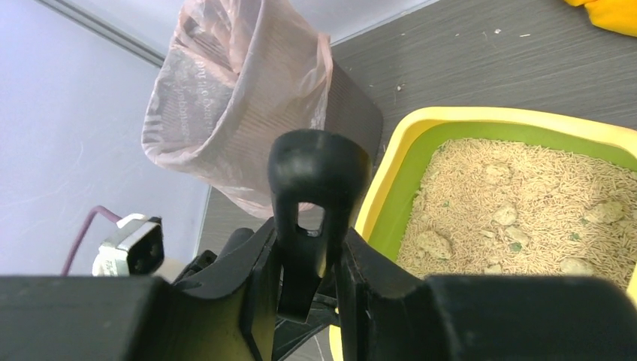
axial distance tip to the litter box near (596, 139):
0.101 meters.
the litter box sideways distance from gripper:
Right 0.218 meters.
